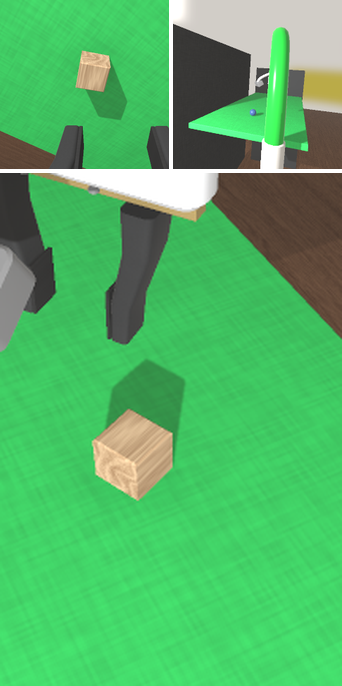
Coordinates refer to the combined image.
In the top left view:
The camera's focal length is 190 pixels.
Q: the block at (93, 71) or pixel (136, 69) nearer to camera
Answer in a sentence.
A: Of the block at (93, 71) and pixel (136, 69), nearest the camera position is the block at (93, 71).
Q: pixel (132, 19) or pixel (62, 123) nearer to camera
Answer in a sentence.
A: Of pixel (132, 19) and pixel (62, 123), nearest the camera position is pixel (132, 19).
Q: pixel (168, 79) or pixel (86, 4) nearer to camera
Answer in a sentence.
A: Of pixel (168, 79) and pixel (86, 4), nearest the camera position is pixel (86, 4).
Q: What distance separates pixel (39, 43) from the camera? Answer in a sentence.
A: Pixel (39, 43) has a depth from the camera of 219 mm.
